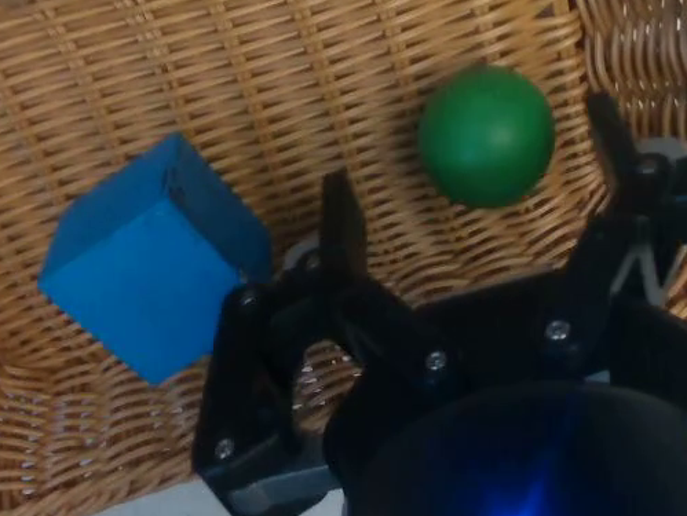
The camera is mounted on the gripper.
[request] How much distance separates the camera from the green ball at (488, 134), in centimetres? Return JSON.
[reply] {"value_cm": 25.3}
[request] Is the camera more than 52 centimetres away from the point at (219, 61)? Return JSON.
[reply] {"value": false}
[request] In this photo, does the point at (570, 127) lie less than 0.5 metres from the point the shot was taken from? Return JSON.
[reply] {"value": true}
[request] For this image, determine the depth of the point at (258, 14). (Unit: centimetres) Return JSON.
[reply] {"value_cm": 27.0}
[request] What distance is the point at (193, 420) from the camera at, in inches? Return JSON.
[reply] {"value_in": 11.7}
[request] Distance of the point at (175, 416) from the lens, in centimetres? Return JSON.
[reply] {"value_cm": 29.9}
